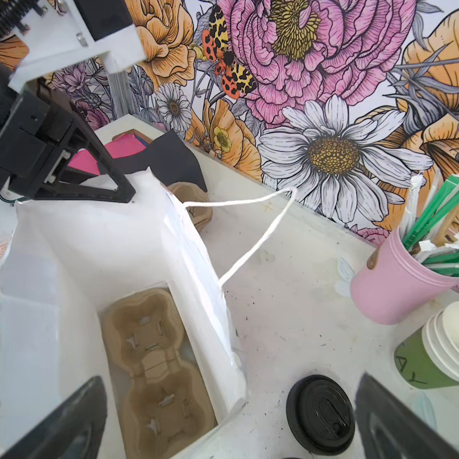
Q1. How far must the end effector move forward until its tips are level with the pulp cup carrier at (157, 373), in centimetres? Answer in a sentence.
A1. Looking down the gripper's axis, the fingertips are behind the pulp cup carrier at (157, 373) by 18.0 cm.

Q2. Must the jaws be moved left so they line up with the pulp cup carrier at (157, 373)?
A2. Yes

